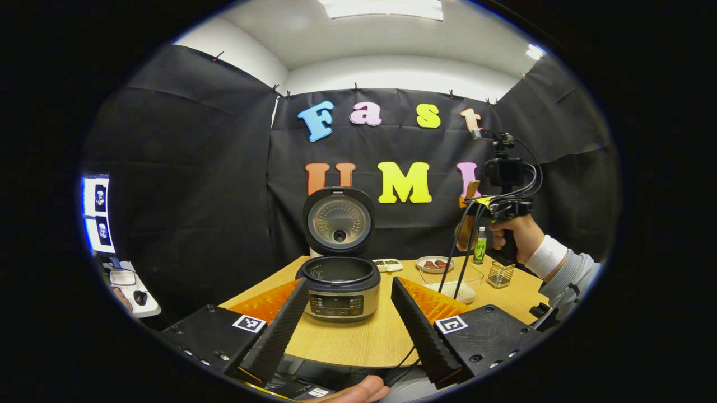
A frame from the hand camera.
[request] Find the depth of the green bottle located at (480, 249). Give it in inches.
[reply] 27.3 in
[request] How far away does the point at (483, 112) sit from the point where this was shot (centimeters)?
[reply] 101.8 cm
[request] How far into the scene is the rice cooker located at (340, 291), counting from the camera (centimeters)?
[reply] 34.1 cm
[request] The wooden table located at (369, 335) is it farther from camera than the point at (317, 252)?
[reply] no
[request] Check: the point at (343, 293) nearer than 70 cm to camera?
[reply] yes
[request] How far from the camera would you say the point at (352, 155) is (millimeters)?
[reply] 1087 mm
